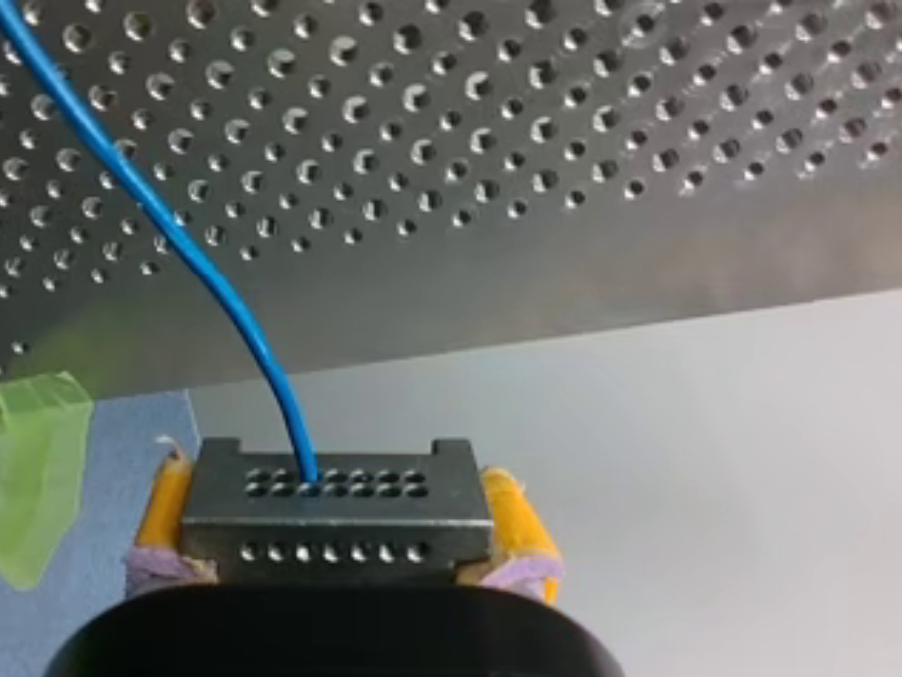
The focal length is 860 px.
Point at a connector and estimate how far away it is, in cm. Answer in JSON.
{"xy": [332, 501], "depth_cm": 11.5}
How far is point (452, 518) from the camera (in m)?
0.11
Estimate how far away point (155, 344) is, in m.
0.36
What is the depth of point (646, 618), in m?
0.71
